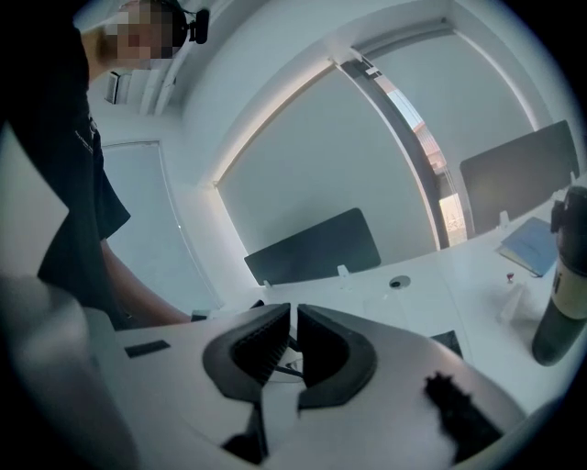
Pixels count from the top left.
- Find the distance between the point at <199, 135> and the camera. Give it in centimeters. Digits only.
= 90.2
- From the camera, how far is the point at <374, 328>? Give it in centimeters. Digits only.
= 6.3
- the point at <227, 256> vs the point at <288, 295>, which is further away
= point at <227, 256>
